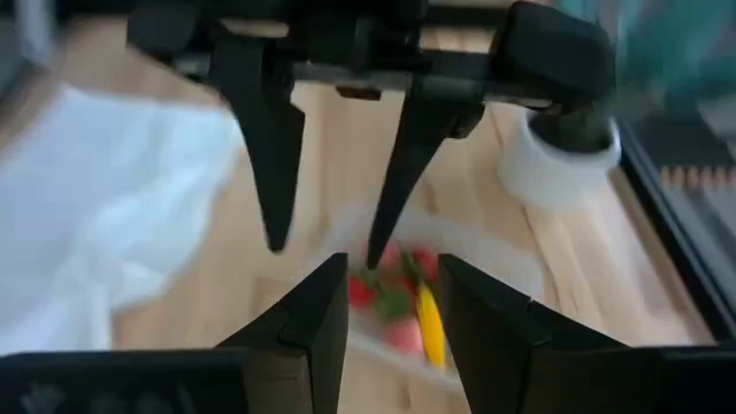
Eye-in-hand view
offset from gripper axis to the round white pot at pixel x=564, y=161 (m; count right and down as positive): (0.18, 0.03)
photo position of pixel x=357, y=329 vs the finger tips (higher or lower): lower
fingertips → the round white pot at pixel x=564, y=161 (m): 0.32
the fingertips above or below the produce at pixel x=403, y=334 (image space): above
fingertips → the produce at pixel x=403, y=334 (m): 0.21
